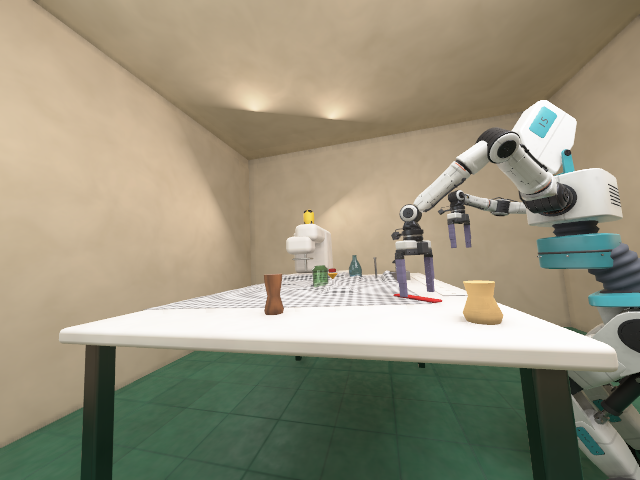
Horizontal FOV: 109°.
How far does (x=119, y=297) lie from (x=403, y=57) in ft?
10.05

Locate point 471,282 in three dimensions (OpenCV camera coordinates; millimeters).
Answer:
(316, 89, 481)

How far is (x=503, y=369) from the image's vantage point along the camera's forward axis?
173.4 cm

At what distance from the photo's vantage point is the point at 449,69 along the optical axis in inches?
84.94

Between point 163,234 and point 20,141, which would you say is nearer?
point 20,141

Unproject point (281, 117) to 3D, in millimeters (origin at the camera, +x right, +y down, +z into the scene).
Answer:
(-456, -1452, 2736)

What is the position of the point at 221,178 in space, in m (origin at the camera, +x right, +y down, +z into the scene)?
(-1.325, -0.827, 3.105)

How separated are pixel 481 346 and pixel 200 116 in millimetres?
3211

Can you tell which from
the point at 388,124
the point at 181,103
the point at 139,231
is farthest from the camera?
the point at 388,124

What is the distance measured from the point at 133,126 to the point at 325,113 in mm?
1890

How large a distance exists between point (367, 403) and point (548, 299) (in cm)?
267.1

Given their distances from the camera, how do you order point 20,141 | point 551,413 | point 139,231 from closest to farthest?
point 551,413, point 20,141, point 139,231

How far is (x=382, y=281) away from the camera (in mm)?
1359

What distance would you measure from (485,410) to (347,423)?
2.563 ft

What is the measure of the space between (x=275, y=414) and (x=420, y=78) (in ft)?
9.89

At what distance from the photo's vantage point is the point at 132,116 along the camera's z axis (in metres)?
2.00

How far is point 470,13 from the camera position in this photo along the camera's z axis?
1664 mm

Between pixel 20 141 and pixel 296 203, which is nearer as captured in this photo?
pixel 20 141

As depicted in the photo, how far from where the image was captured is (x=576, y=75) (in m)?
2.29

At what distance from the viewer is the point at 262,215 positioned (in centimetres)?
366.7

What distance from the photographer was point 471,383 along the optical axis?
1570 mm

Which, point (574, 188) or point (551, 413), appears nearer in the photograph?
point (551, 413)

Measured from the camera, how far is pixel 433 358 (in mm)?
380
